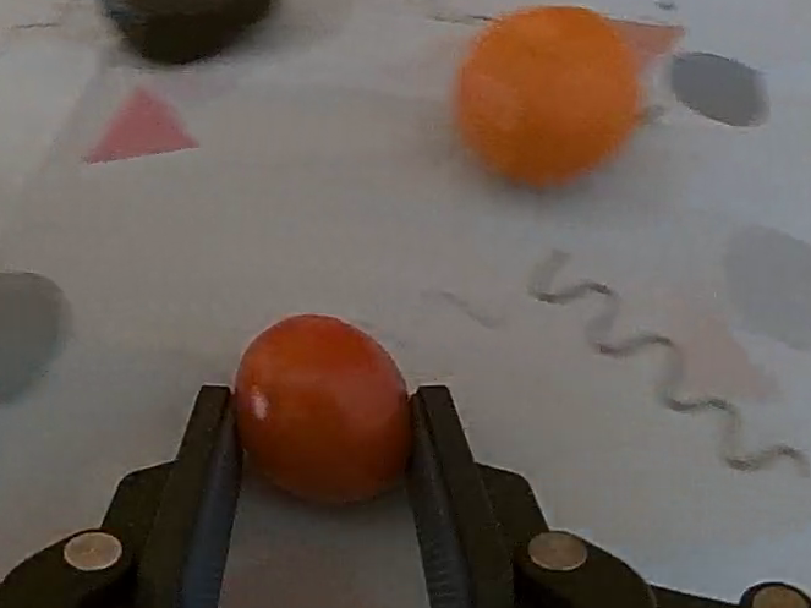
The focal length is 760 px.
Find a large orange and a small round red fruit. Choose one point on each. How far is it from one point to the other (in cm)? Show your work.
Large orange: at (552, 89), depth ≈ 14.2 cm
Small round red fruit: at (321, 399), depth ≈ 10.9 cm
Offset in the image plane ≈ 6.9 cm
Depth offset = 14.2 − 10.9 = 3.3 cm
Distance = √(offset in the image plane² + depth offset²) = √(6.9² + 3.3²) = 7.6 cm
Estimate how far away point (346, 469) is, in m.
0.108
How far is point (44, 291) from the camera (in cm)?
14.8
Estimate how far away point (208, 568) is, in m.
0.085
